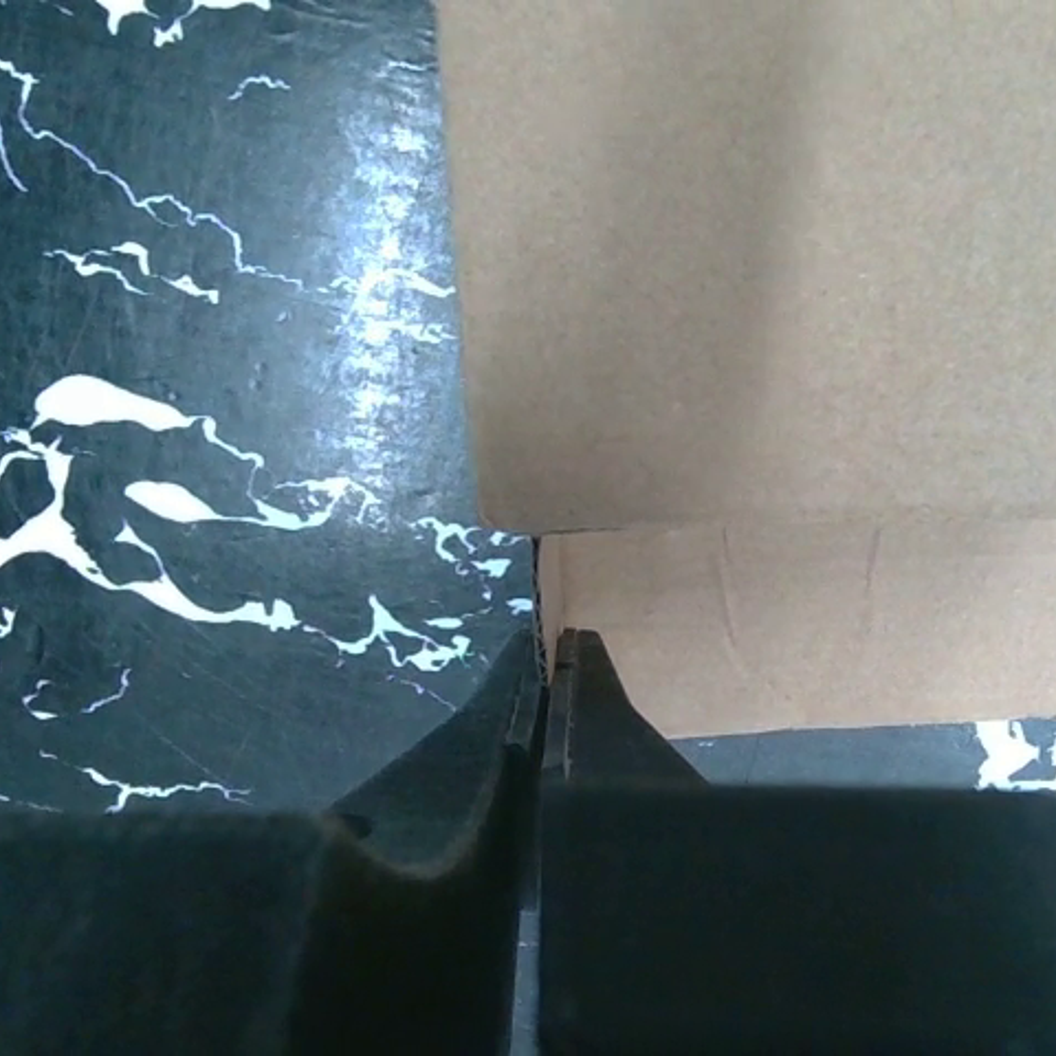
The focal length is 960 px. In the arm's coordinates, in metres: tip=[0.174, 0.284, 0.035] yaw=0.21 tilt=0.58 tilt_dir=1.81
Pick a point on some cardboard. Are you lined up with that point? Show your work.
Cardboard: at (947, 273)
Spot straight below the gripper: (557, 612)
Gap right in the picture ~ 0.057 m
Gap up in the picture ~ 0.056 m
Picture right, in the arm's axes = (cos(yaw), sin(yaw)) = (cos(0.21), sin(0.21)) = (0.978, 0.208)
Picture up, in the arm's axes = (-sin(yaw), cos(yaw)) = (-0.208, 0.978)
Move = gap right * picture right + gap up * picture up = 0.057 * (0.978, 0.208) + 0.056 * (-0.208, 0.978) = (0.044, 0.067) m
Target = tip + move = (0.174, 0.284) + (0.044, 0.067) = (0.218, 0.351) m
Distance to move = sqrt(0.044**2 + 0.067**2) = 0.080 m
Lined up (within 0.02 m)? 0.080 >= 0.02, so no
